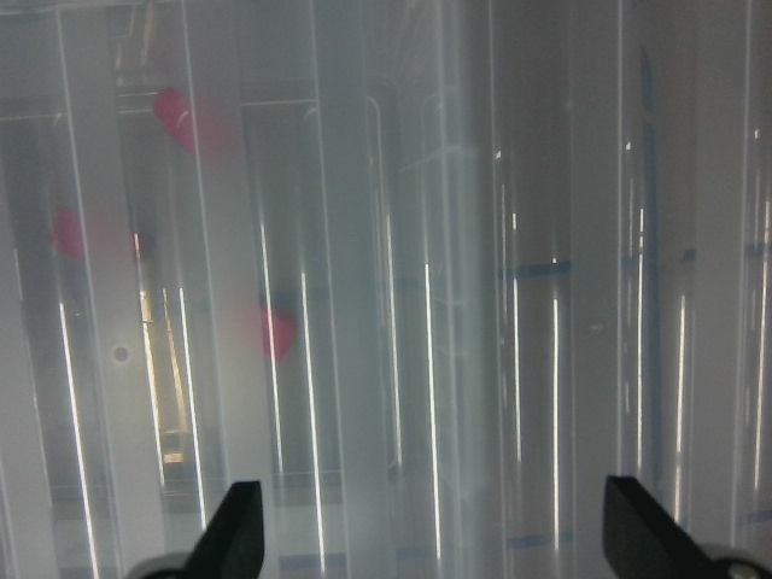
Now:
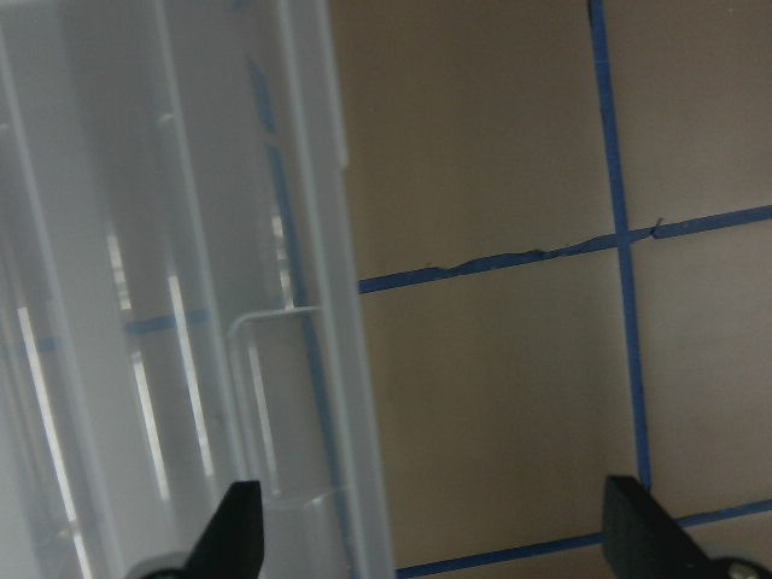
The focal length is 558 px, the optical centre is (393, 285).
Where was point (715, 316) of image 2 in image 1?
out of view
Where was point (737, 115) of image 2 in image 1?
out of view
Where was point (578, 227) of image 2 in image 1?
out of view
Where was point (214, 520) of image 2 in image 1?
on the gripper
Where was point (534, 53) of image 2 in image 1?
out of view
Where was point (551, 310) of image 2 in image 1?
out of view
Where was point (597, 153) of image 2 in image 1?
out of view
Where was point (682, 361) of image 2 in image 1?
out of view
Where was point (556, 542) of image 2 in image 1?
out of view
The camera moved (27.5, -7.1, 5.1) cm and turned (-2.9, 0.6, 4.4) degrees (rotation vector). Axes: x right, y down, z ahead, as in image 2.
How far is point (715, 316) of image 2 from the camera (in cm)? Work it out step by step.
Same point in image 1: out of view, so can't triangulate
Depth ~ 42.2 cm
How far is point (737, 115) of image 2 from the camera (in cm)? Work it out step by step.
Same point in image 1: out of view, so can't triangulate
Depth ~ 39.7 cm
